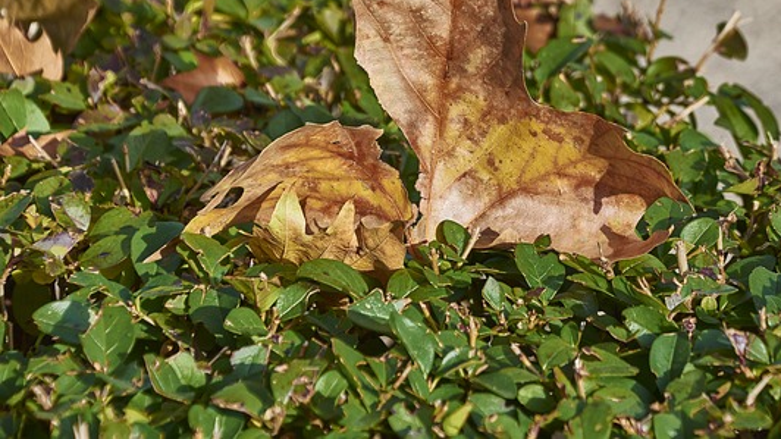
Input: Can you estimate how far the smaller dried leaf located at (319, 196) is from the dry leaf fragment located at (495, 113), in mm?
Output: roughly 62 mm
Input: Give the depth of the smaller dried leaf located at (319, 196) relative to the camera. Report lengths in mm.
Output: roughly 568 mm
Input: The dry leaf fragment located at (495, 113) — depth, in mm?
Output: roughly 569 mm
